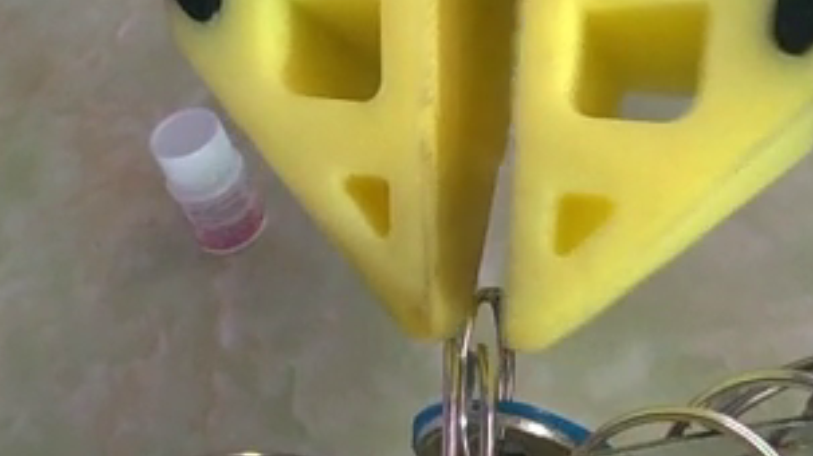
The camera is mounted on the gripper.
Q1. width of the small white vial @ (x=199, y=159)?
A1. 1.0 in.

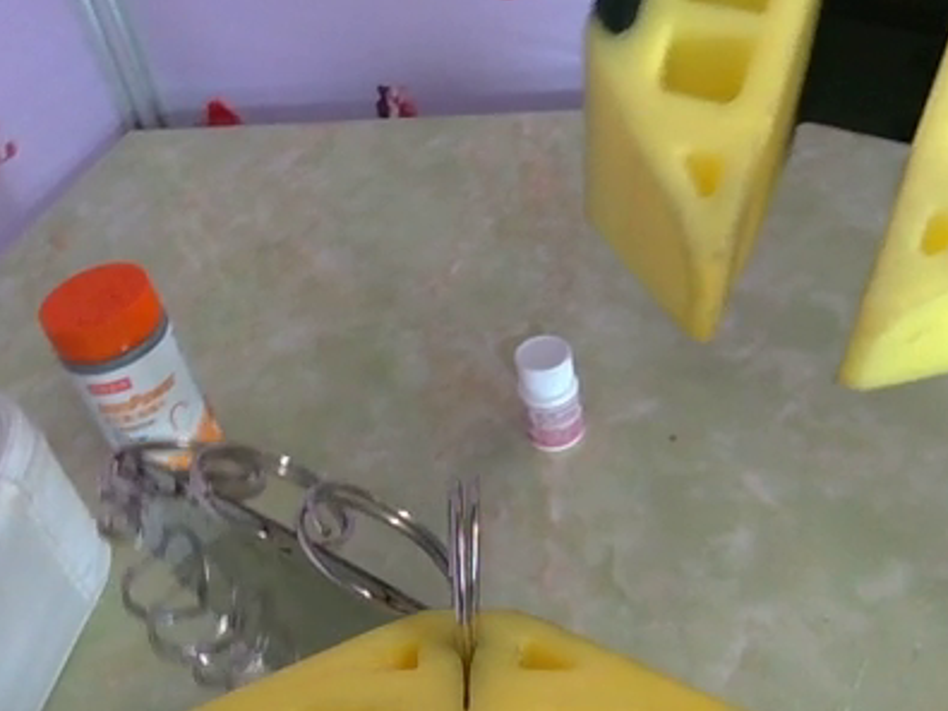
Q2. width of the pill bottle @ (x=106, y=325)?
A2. 1.8 in.

